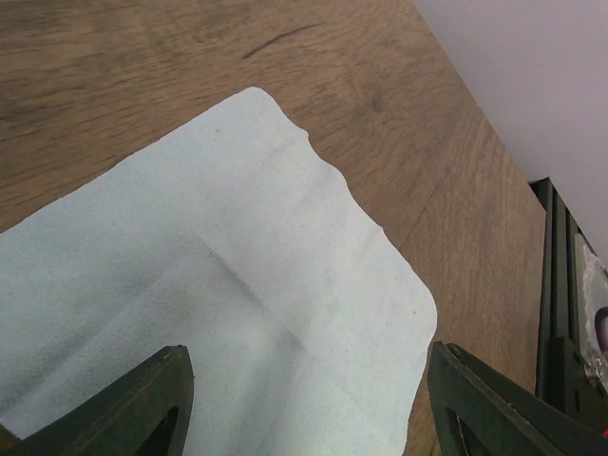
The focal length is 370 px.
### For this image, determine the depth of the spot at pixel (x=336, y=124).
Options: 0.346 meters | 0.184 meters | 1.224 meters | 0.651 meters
0.184 meters

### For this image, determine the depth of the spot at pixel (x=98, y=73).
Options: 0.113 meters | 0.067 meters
0.113 meters

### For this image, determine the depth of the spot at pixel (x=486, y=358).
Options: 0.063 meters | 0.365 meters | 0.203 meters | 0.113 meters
0.203 meters

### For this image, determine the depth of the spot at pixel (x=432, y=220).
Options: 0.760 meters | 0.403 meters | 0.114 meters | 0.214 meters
0.214 meters

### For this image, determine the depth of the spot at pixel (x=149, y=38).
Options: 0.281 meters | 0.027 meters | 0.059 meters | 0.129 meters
0.129 meters

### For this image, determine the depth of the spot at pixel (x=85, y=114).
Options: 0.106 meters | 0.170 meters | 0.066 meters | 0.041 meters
0.106 meters

